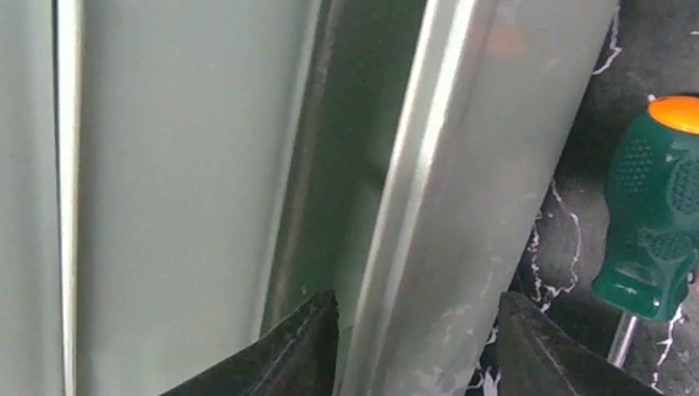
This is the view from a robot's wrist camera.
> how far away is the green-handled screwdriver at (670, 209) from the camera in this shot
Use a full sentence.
Looking through the camera, the green-handled screwdriver at (670, 209) is about 14.5 cm away.
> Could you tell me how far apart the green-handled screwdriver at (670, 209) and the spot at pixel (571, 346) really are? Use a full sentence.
Measured in 3D, the distance from the green-handled screwdriver at (670, 209) to the spot at pixel (571, 346) is 6.5 cm.
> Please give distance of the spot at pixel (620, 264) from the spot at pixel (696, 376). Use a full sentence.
In the real scene, the spot at pixel (620, 264) and the spot at pixel (696, 376) are separated by 5.3 cm, point to point.
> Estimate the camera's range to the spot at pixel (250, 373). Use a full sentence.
The spot at pixel (250, 373) sits 9.3 cm from the camera.
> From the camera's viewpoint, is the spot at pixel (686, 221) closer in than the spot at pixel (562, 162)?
Yes
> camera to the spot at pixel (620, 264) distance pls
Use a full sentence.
The camera sees the spot at pixel (620, 264) at a depth of 16.5 cm.
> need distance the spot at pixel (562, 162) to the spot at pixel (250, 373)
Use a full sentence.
In the real scene, the spot at pixel (562, 162) and the spot at pixel (250, 373) are separated by 13.7 cm, point to point.
